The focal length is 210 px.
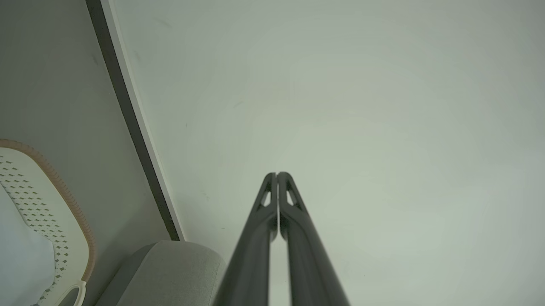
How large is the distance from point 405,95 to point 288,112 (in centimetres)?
33.6

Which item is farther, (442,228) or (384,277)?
(384,277)

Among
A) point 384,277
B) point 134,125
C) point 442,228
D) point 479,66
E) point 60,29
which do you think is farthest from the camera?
point 384,277

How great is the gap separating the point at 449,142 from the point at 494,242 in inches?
25.64

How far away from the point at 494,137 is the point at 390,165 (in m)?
0.32

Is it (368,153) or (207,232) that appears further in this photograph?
(207,232)

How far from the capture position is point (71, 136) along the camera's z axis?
0.48 metres

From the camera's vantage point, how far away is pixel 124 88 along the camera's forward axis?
1.946 ft

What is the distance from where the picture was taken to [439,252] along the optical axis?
928mm

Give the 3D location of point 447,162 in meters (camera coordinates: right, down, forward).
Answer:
(0.580, 0.000, 0.676)

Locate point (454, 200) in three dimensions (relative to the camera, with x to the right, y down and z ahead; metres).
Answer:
(0.677, 0.144, 0.756)

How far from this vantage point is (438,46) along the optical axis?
0.51 m

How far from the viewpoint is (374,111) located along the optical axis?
0.61m

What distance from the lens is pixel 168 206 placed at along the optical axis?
2.716 feet

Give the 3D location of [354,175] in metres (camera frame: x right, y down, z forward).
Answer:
(0.286, 0.048, 0.733)

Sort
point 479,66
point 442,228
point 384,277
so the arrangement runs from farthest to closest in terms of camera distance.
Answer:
point 384,277 → point 442,228 → point 479,66

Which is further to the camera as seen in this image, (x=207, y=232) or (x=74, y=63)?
(x=207, y=232)

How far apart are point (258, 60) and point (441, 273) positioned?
51.61 inches

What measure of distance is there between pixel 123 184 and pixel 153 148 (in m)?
0.15

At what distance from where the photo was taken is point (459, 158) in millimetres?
665

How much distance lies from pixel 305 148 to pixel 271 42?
32.9cm

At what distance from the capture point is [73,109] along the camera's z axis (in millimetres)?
480

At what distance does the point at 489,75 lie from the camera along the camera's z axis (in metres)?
0.53
